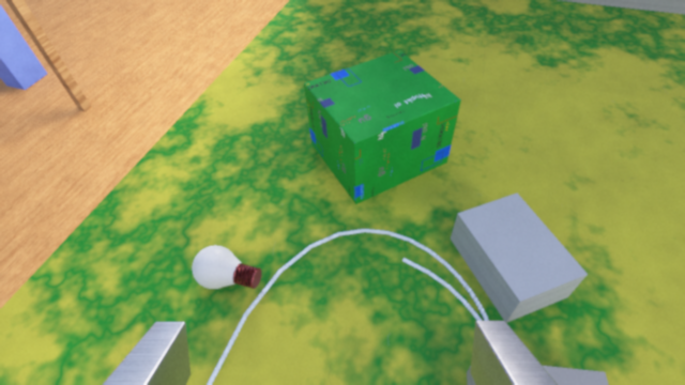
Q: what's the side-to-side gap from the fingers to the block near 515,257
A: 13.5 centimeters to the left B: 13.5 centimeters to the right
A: B
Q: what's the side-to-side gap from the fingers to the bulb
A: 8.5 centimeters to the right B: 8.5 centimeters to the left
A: B
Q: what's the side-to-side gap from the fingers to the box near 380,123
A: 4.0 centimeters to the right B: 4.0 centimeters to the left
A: A
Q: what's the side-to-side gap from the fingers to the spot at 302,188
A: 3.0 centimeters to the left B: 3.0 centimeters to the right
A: A
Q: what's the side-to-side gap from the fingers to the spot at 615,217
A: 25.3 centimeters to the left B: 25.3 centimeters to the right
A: B
